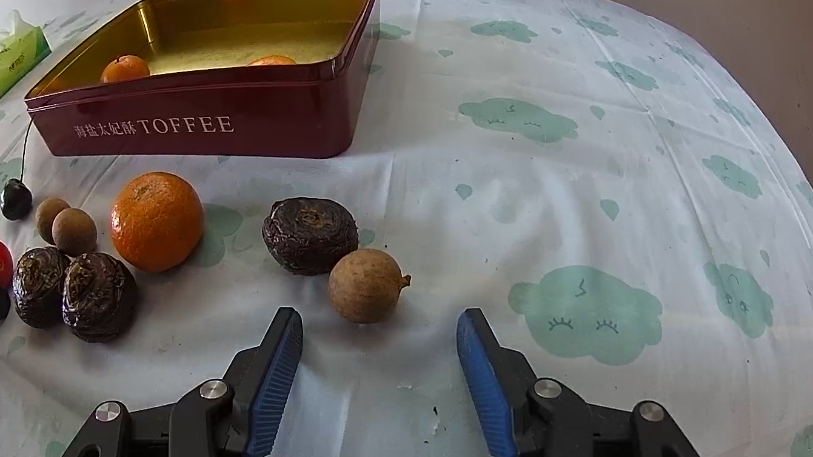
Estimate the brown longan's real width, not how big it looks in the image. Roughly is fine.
0.02 m
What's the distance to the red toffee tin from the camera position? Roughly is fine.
0.17 m
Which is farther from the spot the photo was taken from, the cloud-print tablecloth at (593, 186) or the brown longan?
the cloud-print tablecloth
